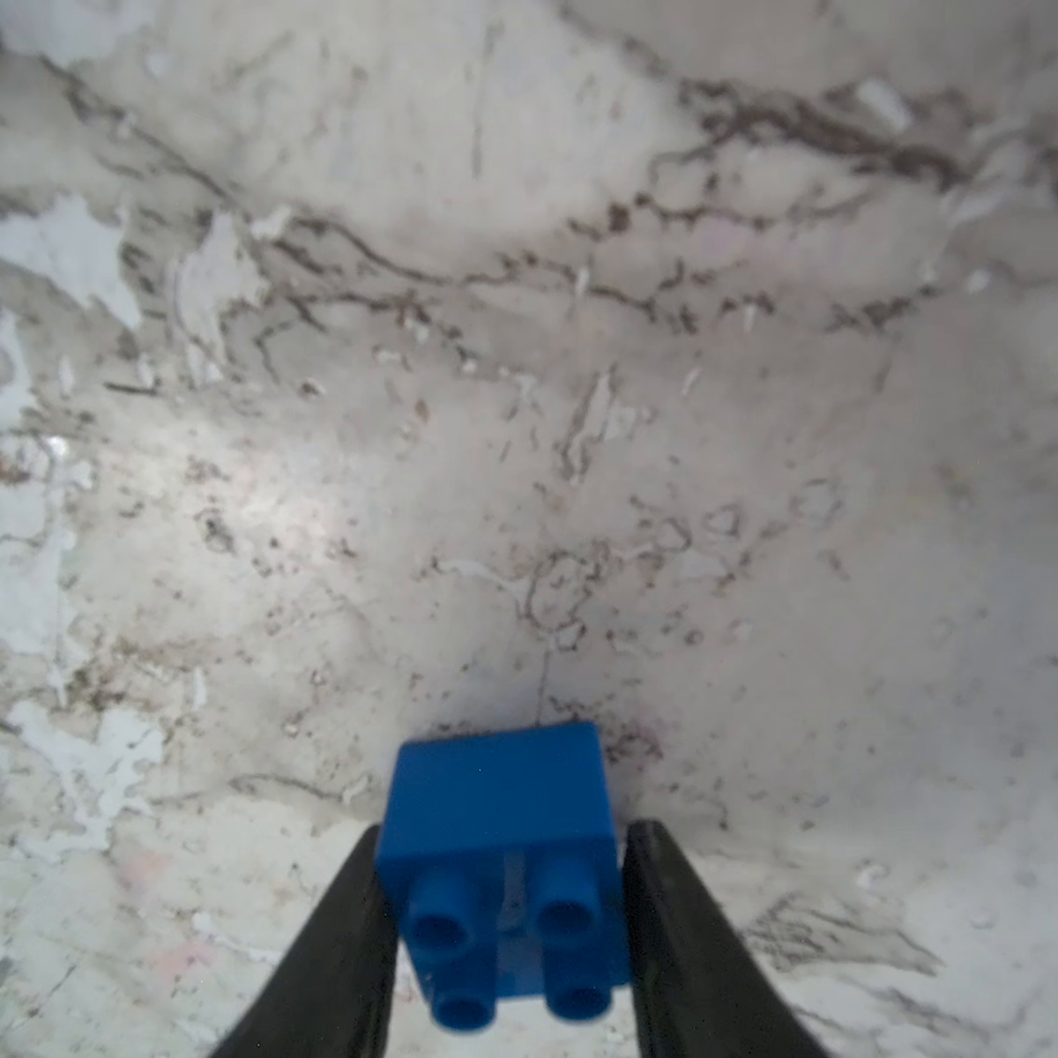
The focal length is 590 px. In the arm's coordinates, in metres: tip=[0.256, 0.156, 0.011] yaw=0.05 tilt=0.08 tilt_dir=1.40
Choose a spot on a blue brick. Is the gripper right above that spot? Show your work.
Blue brick: pixel (496, 853)
Spot straight below the gripper: (502, 864)
Error right in the picture ~ 0.000 m
Error up in the picture ~ 0.016 m
Picture right, in the arm's axes = (cos(yaw), sin(yaw)) = (cos(0.05), sin(0.05)) = (0.999, 0.050)
Picture up, in the arm's axes = (-sin(yaw), cos(yaw)) = (-0.050, 0.999)
Move = error right * picture right + error up * picture up = 0.000 * (0.999, 0.050) + 0.016 * (-0.050, 0.999) = (-0.001, 0.016) m
Target = tip + move = (0.256, 0.156) + (-0.001, 0.016) = (0.255, 0.172) m
Length of the move = sqrt((-0.001)**2 + 0.016**2) = 0.016 m
Lined up (within 0.02 m)? 0.016 < 0.02, so yes
